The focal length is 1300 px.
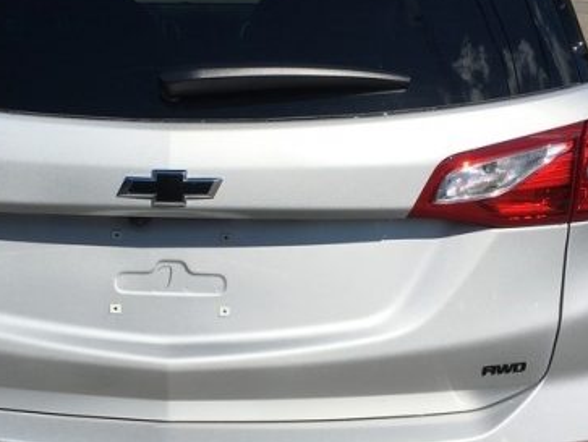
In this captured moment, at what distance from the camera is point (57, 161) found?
8.46 ft

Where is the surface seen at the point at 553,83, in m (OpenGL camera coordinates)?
(0.56, 0.30, -2.89)

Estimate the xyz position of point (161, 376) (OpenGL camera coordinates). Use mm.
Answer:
(-273, -320, -2652)

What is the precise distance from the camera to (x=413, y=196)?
8.75 feet

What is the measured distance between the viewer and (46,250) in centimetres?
265

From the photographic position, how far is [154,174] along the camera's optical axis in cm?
257

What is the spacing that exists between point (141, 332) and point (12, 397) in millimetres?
314

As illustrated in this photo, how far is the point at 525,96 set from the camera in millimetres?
2815

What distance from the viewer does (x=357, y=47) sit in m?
2.77

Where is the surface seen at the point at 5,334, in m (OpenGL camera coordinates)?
(-0.60, -0.24, -2.67)

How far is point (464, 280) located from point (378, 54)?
1.66 ft

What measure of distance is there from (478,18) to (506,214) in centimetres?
45

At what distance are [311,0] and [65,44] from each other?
541mm

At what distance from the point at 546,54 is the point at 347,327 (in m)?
0.76

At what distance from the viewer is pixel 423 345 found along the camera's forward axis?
272 cm

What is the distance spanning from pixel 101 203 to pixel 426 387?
782 millimetres

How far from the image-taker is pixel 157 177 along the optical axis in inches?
101

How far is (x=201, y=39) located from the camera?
2727mm
